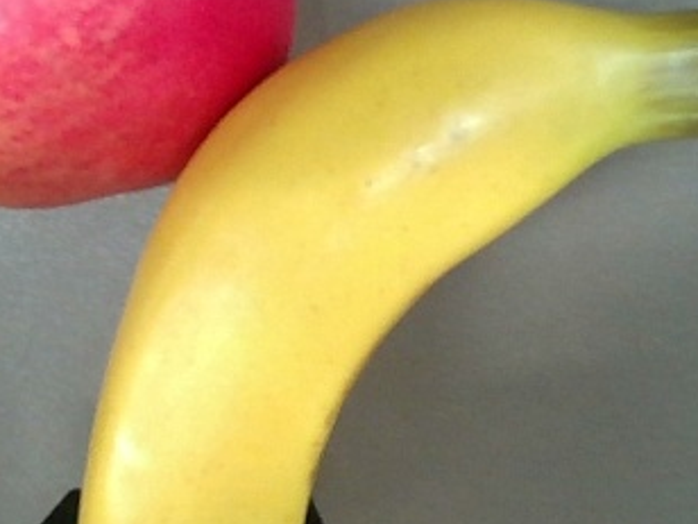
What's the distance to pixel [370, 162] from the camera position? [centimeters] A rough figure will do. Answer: 12 cm
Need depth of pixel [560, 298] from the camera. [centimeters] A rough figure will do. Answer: 18 cm
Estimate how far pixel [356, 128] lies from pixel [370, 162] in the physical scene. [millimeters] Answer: 5 mm
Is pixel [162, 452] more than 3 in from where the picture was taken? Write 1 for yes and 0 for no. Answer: 1
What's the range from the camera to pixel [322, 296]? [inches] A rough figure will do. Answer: 5 in
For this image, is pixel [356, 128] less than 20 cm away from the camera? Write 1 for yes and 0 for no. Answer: 1
